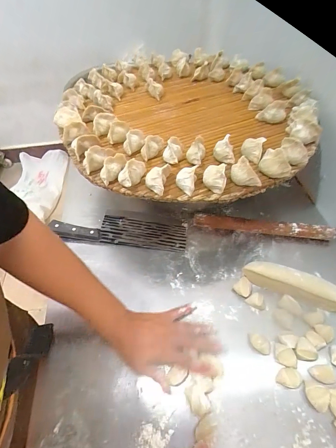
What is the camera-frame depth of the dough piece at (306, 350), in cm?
39.9
